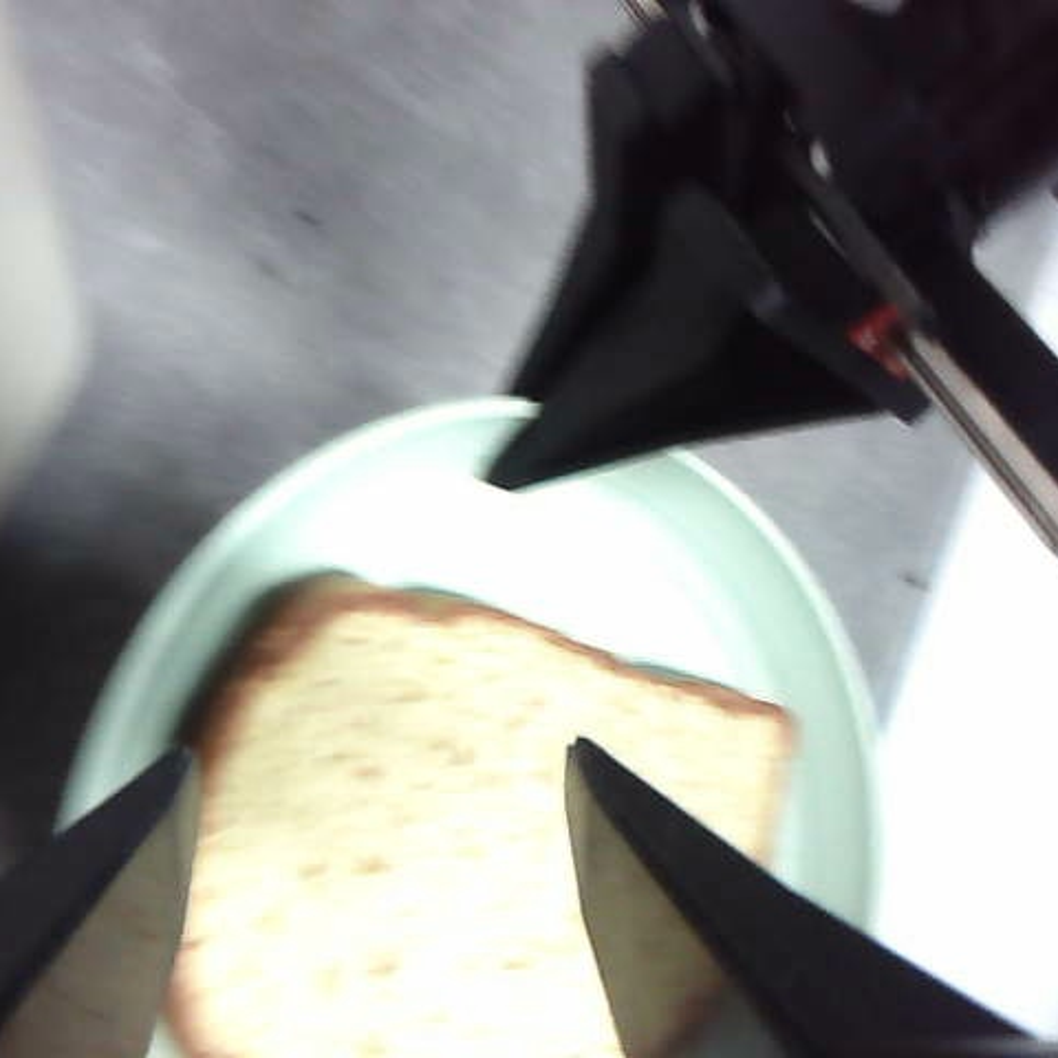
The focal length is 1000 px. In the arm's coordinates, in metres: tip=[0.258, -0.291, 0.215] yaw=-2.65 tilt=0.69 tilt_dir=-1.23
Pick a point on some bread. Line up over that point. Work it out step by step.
Bread: pixel (413, 926)
Where the gripper would land: (349, 802)
Offset right in the picture ≈ 0.013 m
Offset up in the picture ≈ -0.022 m
Picture right, in the arm's axes = (cos(yaw), sin(yaw)) = (cos(-2.65), sin(-2.65)) = (-0.882, -0.472)
Picture up, in the arm's axes = (-sin(yaw), cos(yaw)) = (0.472, -0.882)
Move = offset right · picture right + offset up · picture up = 0.013 · (-0.882, -0.472) + (-0.022) · (0.472, -0.882) = (-0.022, 0.013) m
Target = tip + move = (0.258, -0.291) + (-0.022, 0.013) = (0.236, -0.278) m
Length of the move = √((-0.022)² + 0.013²) = 0.026 m
Lined up before moving (within 0.02 m)? 0.026 ≥ 0.02, so no
